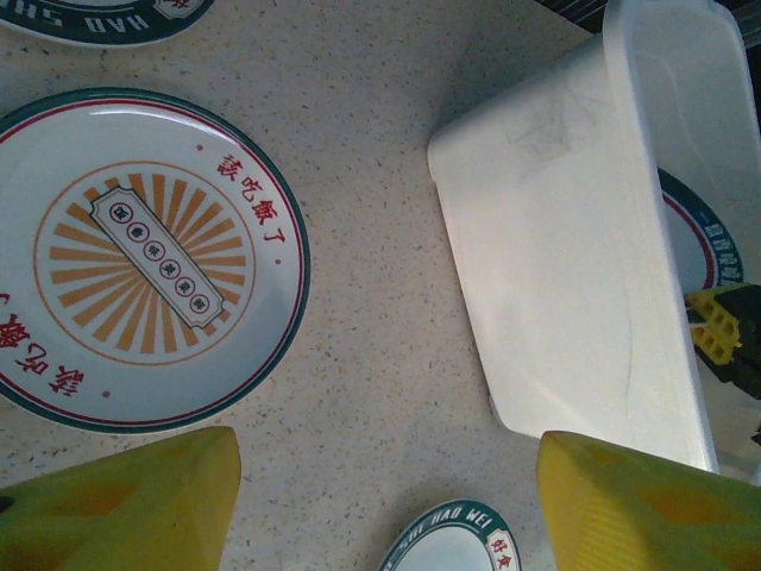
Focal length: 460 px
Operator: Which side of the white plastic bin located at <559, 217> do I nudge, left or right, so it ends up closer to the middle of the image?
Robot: Right.
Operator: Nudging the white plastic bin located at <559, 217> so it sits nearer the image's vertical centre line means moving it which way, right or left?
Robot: Left.
